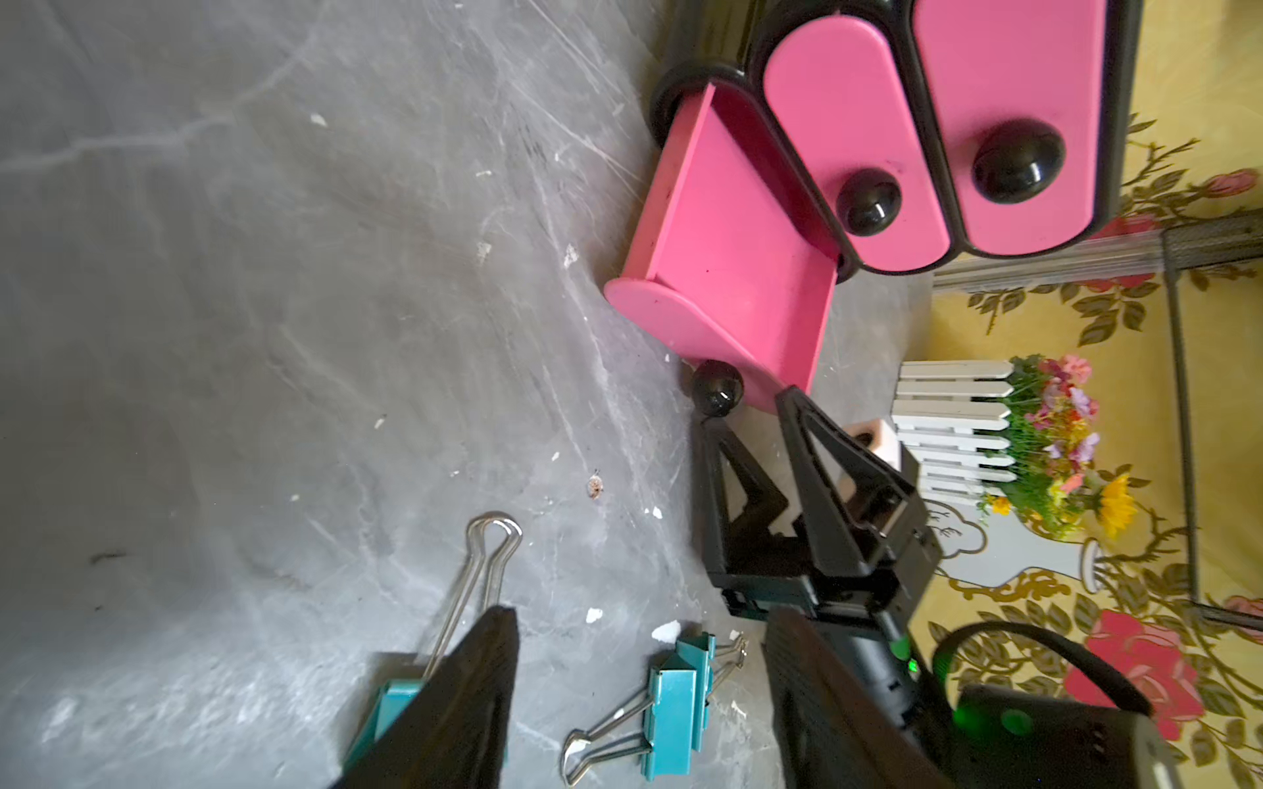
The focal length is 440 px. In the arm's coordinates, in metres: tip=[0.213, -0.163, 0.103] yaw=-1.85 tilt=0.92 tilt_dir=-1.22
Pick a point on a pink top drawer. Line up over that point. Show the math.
Pink top drawer: at (1010, 58)
Going straight down, the gripper lands at: (438, 532)
Offset right in the image ≈ 0.143 m
Offset up in the image ≈ 0.165 m
Image right, in the arm's axes = (cos(yaw), sin(yaw)) = (cos(-1.85), sin(-1.85)) = (-0.276, -0.961)
Image up, in the arm's axes = (-sin(yaw), cos(yaw)) = (0.961, -0.276)
Move = offset right × image right + offset up × image up = 0.143 × (-0.276, -0.961) + 0.165 × (0.961, -0.276) = (0.119, -0.183) m
Goal = tip + move = (0.213, -0.163) + (0.119, -0.183) = (0.332, -0.346) m
Distance to move = √(0.119² + (-0.183)²) = 0.218 m
Lined up before the move (within 0.02 m)? 0.218 ≥ 0.02, so no
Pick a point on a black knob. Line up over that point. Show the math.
Black knob: at (1019, 160)
Going straight down, the gripper lands at: (438, 532)
Offset right in the image ≈ 0.168 m
Offset up in the image ≈ 0.138 m
Image right, in the arm's axes = (cos(yaw), sin(yaw)) = (cos(-1.85), sin(-1.85)) = (-0.276, -0.961)
Image up, in the arm's axes = (-sin(yaw), cos(yaw)) = (0.961, -0.276)
Move = offset right × image right + offset up × image up = 0.168 × (-0.276, -0.961) + 0.138 × (0.961, -0.276) = (0.086, -0.200) m
Goal = tip + move = (0.213, -0.163) + (0.086, -0.200) = (0.299, -0.363) m
Distance to move = √(0.086² + (-0.200)²) = 0.218 m
Lined up before the move (within 0.02 m)? 0.218 ≥ 0.02, so no
